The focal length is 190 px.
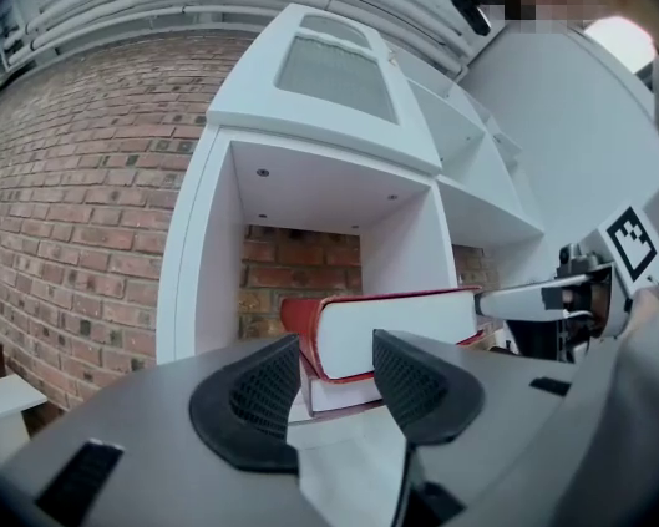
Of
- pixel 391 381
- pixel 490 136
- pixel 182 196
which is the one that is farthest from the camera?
pixel 490 136

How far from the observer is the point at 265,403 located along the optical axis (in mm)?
72

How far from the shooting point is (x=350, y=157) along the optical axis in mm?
189

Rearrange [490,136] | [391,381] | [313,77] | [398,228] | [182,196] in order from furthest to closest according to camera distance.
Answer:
[490,136]
[398,228]
[313,77]
[182,196]
[391,381]

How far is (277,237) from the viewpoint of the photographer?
0.448 meters

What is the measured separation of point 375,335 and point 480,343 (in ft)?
2.754

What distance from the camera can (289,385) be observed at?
0.308ft

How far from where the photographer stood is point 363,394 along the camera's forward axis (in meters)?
0.131

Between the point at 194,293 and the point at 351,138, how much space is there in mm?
209

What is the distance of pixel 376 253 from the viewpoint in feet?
1.183

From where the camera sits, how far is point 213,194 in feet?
0.449

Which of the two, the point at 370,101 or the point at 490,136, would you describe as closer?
the point at 370,101

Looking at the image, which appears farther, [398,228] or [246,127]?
[398,228]

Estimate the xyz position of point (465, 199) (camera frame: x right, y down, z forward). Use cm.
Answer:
(25.2, -11.4, 28.7)

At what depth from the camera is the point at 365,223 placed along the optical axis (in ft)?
1.176

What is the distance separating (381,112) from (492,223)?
0.413 metres

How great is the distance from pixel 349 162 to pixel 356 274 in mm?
347

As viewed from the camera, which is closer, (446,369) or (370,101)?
(446,369)

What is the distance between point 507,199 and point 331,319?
2.037 ft

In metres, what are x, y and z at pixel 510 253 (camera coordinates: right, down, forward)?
(0.748, -0.025, 0.591)

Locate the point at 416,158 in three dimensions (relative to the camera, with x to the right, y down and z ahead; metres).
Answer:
(0.112, -0.133, 0.204)

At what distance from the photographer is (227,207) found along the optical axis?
187 mm

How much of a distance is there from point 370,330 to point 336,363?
28 millimetres
